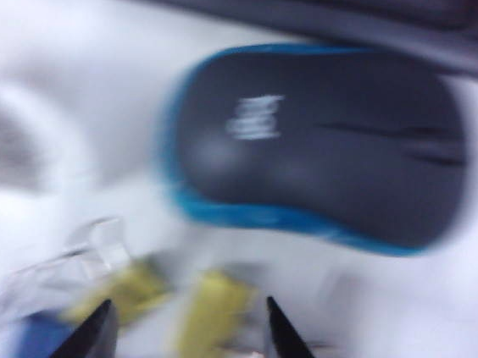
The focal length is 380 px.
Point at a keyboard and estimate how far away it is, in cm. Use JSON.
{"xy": [421, 4], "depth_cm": 11.6}
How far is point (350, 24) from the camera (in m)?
0.120
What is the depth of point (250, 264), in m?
0.126
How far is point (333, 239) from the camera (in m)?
0.102
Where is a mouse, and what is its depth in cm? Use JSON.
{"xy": [335, 144], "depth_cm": 9.5}
